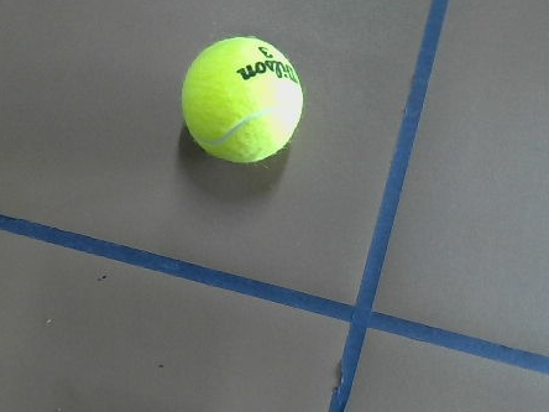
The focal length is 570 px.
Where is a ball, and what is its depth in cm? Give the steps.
Pixel: (241, 98)
Edges: (242, 37), (242, 161)
Span in the image = 161 − 37 = 124 px
Actual span ≈ 6.5 cm
Depth = focal length × actual span ÷ span in the image = 570 × 6.5 ÷ 124 = 29.9 cm
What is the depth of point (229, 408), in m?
0.35
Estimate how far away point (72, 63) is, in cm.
36.5
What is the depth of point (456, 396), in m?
0.34
